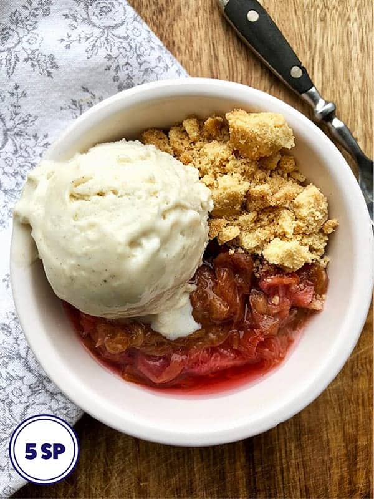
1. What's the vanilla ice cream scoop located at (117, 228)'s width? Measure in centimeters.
6.0
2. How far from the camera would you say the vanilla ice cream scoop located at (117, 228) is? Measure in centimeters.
28.6
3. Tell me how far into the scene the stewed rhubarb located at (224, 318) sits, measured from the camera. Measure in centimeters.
31.3
